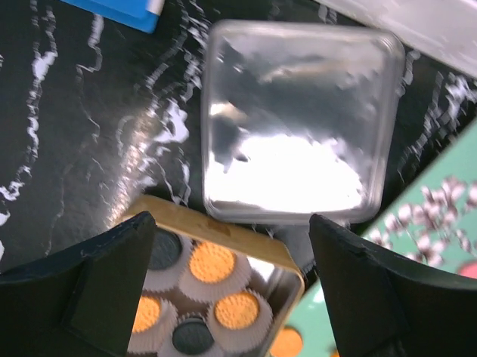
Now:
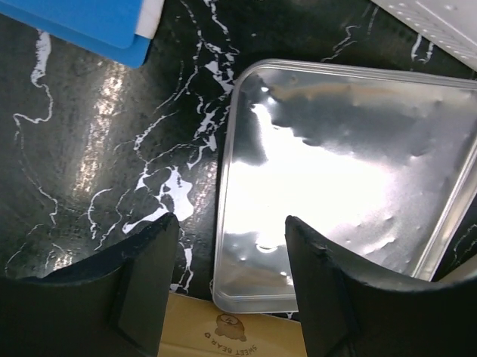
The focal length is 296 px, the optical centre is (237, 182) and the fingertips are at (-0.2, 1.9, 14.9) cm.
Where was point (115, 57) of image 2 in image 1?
[136, 25]
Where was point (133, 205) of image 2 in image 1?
[147, 129]
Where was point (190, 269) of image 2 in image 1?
[188, 185]
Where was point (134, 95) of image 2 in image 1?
[147, 51]
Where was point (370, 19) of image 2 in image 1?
out of view
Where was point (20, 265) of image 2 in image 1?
[72, 176]
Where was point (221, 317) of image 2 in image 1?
[212, 223]
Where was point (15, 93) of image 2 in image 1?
[80, 52]
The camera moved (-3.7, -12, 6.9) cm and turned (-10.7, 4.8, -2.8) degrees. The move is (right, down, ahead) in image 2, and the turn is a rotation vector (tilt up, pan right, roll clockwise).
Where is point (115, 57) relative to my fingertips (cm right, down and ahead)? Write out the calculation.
In image 1: (136, 25)
Lens distortion: small
With the camera's turn undone = (136, 25) rotated by (10.7, -4.8, 2.8) degrees = (102, -69)
Disparity in y = -69 - 57 = -126 px
Pixels from centre = -69 - 182 = -251 px
Depth = (focal length × move down - pixels from centre × move ahead) / disparity = (296 × (-12) - (-251) × 6.9) / (-126) = (-3552 - (-1731.9)) / (-126) = -1820.1 / (-126) = 14.4 cm
Right of the camera = (x - centre x) × depth / focal length = (115 - 237) × 14.4 / 296 = -5.9 cm
Down from the camera = (y - centre y) × depth / focal length = (57 - 182) × 14.4 / 296 = -6.1 cm
From the fingertips = (right, down, depth) - fingertips = (-5.9, -6.1, 14.4) - (-0.2, 1.9, 14.9) = (-5.7, -8.0, -0.5) cm
Would the fingertips close on that exact spot? no
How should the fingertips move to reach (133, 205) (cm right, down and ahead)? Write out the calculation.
In image 1: (147, 129)
Lens distortion: small
With the camera's turn undone = (147, 129) rotated by (10.7, -4.8, 2.8) degrees = (118, 61)
Disparity in y = 61 - 205 = -144 px
Pixels from centre = 61 - 182 = -121 px
Depth = (focal length × move down - pixels from centre × move ahead) / disparity = (296 × (-12) - (-121) × 6.9) / (-144) = (-3552 - (-834.9)) / (-144) = -2717.1 / (-144) = 18.9 cm
Right of the camera = (x - centre x) × depth / focal length = (133 - 237) × 18.9 / 296 = -6.6 cm
Down from the camera = (y - centre y) × depth / focal length = (205 - 182) × 18.9 / 296 = 1.5 cm
From the fingertips = (right, down, depth) - fingertips = (-6.6, 1.5, 18.9) - (-0.2, 1.9, 14.9) = (-6.4, -0.4, 4.0) cm
Would the fingertips close on that exact spot? no
